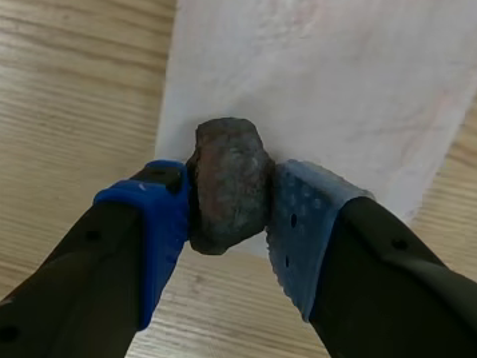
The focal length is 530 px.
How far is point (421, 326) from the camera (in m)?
0.081
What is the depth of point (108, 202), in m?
0.114
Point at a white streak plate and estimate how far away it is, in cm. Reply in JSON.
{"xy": [366, 34], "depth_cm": 9.9}
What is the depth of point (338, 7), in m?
0.097
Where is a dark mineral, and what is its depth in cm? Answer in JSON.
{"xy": [229, 181], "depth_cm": 12.6}
